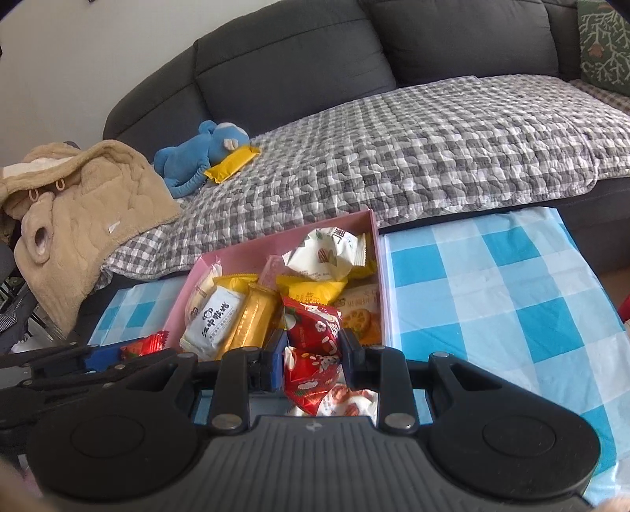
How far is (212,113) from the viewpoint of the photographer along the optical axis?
2.645 ft

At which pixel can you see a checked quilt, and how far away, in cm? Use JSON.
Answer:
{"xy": [394, 150], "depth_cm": 36.5}

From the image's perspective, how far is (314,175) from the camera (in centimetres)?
40.6

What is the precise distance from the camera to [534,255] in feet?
0.802

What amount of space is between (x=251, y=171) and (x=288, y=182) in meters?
0.160

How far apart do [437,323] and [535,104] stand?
0.479m

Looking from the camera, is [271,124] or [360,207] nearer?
[360,207]

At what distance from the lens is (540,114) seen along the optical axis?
1.032 ft

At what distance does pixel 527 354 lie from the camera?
183mm

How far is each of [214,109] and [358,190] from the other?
695 mm

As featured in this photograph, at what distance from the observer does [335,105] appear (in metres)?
0.717

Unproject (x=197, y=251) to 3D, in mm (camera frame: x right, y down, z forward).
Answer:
(-190, -26, 458)

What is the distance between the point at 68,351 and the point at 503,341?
340 mm

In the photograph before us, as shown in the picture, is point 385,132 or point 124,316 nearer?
point 385,132

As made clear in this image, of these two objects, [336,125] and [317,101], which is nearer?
[336,125]

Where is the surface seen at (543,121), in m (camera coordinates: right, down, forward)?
(0.348, -0.219, 0.294)

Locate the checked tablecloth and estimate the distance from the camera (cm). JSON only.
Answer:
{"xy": [512, 284], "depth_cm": 23.5}

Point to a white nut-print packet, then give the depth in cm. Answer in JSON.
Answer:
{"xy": [331, 252], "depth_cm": 27.4}

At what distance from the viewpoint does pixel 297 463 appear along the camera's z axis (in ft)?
0.145

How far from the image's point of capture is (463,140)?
13.00 inches
